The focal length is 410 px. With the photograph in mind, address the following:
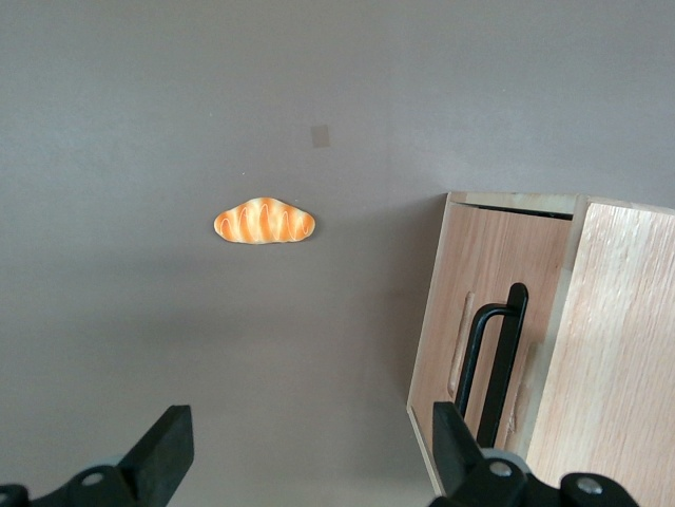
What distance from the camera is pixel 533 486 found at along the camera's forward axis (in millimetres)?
100

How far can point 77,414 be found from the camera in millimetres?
627

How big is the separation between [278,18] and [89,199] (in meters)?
0.364

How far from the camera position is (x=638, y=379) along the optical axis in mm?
283

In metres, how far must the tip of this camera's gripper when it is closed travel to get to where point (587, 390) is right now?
0.223

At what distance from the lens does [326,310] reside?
0.610 metres

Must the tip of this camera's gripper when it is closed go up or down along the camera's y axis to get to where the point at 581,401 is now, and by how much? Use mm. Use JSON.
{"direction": "down", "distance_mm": 47}

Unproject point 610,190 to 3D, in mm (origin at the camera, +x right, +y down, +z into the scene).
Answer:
(394, -101, 594)

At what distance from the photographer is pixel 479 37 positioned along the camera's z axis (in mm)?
556

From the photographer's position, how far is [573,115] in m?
0.577

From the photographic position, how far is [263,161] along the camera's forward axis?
1.885 ft

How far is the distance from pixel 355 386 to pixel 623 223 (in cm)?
45.5

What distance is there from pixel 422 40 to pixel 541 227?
14.17 inches

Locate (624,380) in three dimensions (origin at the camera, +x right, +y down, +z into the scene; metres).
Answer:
(0.198, 0.084, 0.283)

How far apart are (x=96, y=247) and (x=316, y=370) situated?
36.9cm

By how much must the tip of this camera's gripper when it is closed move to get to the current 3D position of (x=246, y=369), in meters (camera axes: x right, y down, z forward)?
(-0.132, 0.114, 0.458)

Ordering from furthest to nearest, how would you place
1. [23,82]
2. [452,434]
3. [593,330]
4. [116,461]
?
[116,461], [23,82], [593,330], [452,434]

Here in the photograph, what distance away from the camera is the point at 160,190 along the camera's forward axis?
578 millimetres

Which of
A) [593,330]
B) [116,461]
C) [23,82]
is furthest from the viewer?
[116,461]

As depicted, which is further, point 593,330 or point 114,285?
point 114,285

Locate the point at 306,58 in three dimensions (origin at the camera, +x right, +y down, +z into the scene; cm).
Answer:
(-4.7, -27.3, 55.4)

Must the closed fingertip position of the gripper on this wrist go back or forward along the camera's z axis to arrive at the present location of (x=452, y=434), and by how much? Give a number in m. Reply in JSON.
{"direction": "back", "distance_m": 0.042}

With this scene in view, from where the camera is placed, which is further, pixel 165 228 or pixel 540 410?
pixel 165 228

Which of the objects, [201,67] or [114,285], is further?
[114,285]

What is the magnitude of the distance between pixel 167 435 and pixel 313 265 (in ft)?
1.564

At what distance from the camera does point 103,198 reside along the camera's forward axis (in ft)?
1.897

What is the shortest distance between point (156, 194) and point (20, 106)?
0.696ft
